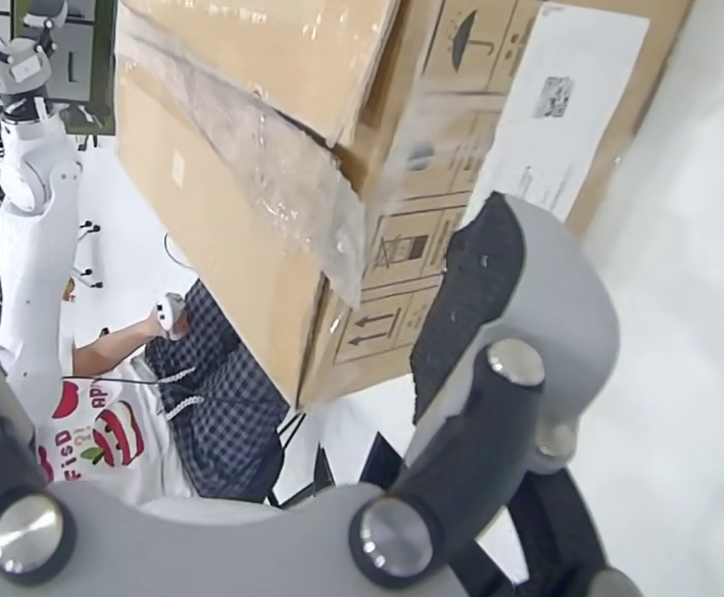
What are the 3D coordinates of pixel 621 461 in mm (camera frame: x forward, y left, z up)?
(297, -128, -81)

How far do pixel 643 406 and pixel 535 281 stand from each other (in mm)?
228

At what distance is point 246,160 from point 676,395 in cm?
22.7

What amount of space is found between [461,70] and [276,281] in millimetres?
111

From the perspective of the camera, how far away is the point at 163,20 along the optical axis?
24.7 cm

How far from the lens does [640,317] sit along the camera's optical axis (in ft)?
0.895

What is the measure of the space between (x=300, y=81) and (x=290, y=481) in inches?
41.72

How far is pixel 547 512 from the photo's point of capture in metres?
0.088

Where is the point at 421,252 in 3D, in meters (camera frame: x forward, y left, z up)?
(0.202, -0.021, 0.017)

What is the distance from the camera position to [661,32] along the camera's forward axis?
8.45 inches

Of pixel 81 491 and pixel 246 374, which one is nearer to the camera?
pixel 81 491

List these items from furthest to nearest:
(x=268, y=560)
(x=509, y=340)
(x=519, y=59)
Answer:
(x=519, y=59) → (x=509, y=340) → (x=268, y=560)

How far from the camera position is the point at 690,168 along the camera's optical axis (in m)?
0.239

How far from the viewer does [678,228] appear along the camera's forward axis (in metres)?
0.249

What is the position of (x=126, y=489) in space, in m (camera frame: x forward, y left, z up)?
(0.888, 0.432, -0.359)

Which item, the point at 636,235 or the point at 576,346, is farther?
the point at 636,235

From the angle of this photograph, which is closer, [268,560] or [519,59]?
[268,560]

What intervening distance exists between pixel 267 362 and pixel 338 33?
15.0 cm

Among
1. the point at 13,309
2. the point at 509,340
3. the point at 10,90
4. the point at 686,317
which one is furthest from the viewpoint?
the point at 13,309

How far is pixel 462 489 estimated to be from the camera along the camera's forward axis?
0.073 m

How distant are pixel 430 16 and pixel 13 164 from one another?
0.590m

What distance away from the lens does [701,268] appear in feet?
0.811

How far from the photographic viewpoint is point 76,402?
89.7 centimetres
